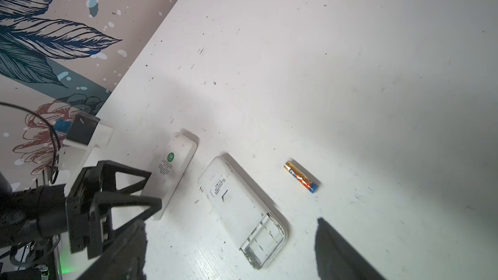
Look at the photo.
The fingertips would draw level with the green sticker at pixel [171, 157] after a forward move of 21 cm.
To reach the green sticker at pixel [171, 157], the hand has to go left.
